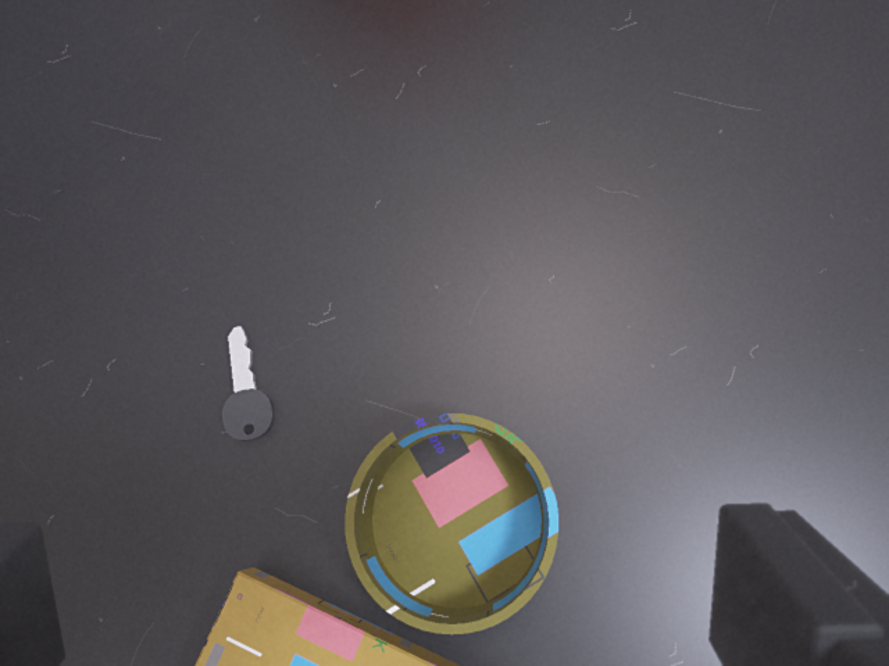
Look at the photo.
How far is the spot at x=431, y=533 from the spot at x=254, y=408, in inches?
Roughly 3.1 inches
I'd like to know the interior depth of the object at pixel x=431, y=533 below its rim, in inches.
Roughly 1.0 inches
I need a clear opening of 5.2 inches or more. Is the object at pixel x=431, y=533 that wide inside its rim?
No
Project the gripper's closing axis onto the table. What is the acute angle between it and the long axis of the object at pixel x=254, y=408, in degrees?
Roughly 81 degrees
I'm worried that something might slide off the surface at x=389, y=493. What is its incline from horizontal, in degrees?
Roughly 0 degrees
